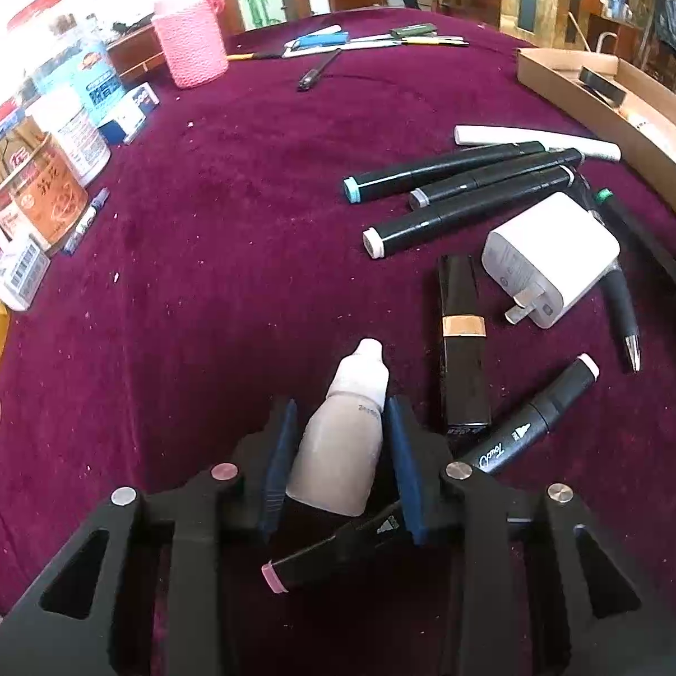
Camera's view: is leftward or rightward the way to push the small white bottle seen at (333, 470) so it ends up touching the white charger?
Rightward
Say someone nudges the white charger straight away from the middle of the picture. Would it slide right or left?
Right
